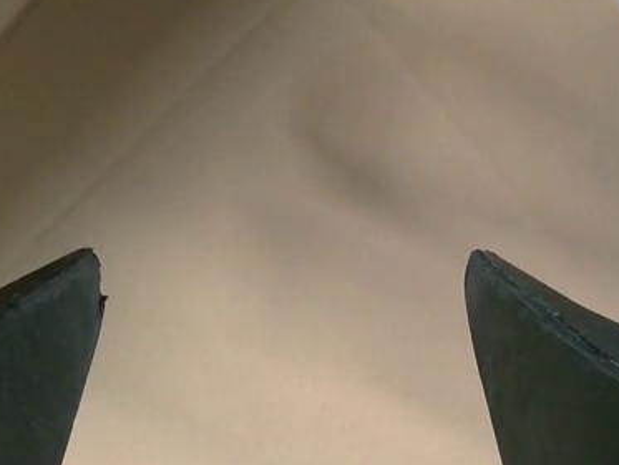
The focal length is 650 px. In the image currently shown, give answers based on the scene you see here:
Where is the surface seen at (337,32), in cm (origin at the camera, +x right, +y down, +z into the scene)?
(0.9, -6.4, 20.6)

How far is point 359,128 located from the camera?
218 mm

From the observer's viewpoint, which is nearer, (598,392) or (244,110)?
(598,392)

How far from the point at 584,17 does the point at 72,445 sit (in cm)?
27.3

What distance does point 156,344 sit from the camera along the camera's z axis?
0.269 meters

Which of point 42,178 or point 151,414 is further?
point 151,414

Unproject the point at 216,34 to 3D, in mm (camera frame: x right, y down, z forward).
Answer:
(-31, -66, 212)

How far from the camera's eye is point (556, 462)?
0.099 meters

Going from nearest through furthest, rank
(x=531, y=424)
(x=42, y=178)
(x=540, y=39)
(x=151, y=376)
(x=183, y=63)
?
1. (x=531, y=424)
2. (x=540, y=39)
3. (x=183, y=63)
4. (x=42, y=178)
5. (x=151, y=376)

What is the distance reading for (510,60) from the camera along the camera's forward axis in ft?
0.660

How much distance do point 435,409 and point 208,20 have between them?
168 millimetres

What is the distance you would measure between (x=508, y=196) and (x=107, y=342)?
0.170 meters

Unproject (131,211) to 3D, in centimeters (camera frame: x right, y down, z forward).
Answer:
(-6.7, -0.8, 24.6)

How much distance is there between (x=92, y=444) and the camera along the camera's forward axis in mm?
299

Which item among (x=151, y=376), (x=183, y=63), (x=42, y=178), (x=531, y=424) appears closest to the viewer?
(x=531, y=424)

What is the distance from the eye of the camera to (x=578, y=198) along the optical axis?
216 mm

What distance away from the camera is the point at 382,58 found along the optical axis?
207 millimetres

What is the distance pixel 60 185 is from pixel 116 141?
1.22 inches

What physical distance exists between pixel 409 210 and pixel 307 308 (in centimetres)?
5.5

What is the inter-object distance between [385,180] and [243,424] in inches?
4.91

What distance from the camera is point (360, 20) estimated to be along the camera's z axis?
8.01 inches

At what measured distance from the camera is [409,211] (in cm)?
22.8

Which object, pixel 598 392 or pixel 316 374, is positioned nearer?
pixel 598 392
